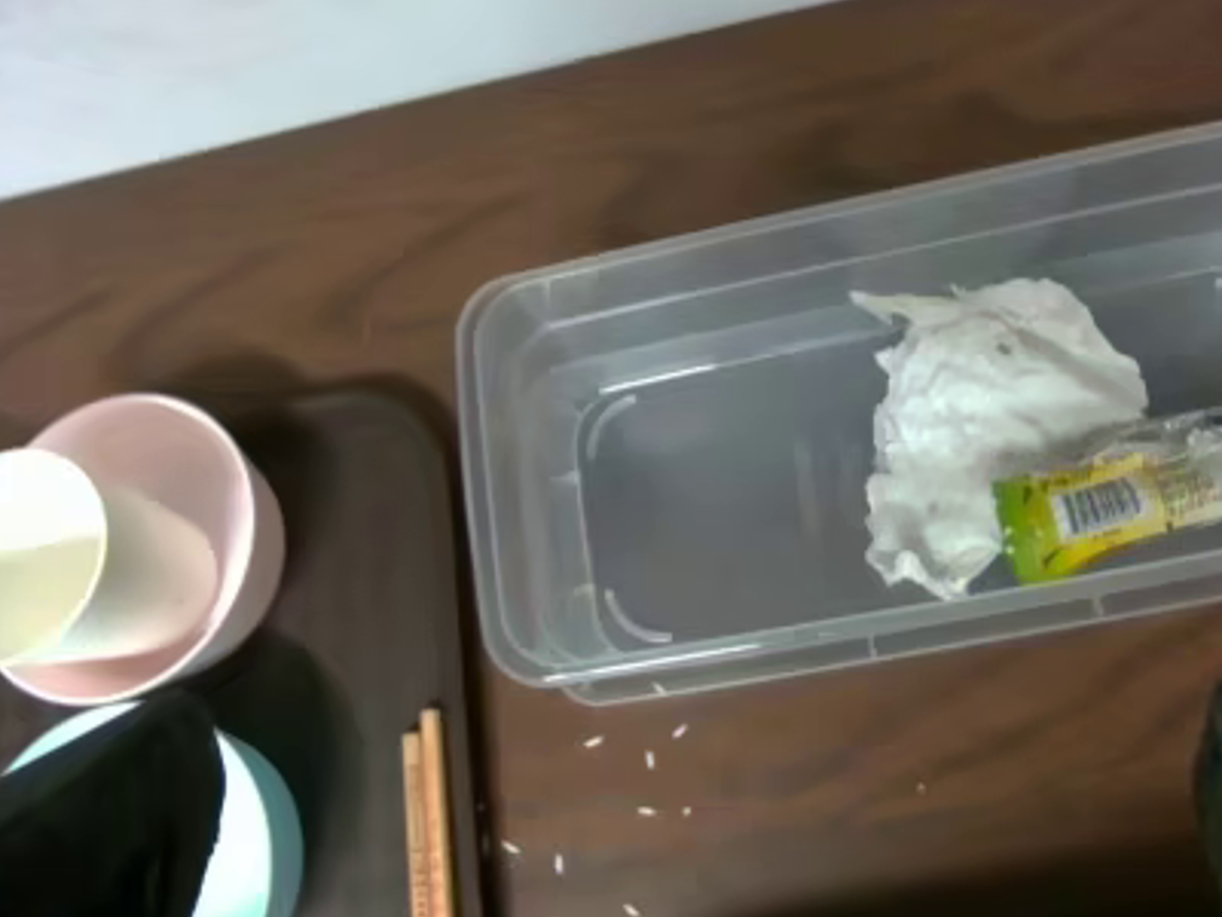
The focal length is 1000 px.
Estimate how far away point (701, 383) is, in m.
0.41
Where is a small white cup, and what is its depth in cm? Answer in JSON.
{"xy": [56, 570], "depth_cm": 34.0}
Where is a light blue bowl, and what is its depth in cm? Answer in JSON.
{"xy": [252, 884], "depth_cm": 37.3}
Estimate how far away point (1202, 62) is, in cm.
42.7
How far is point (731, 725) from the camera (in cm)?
37.3
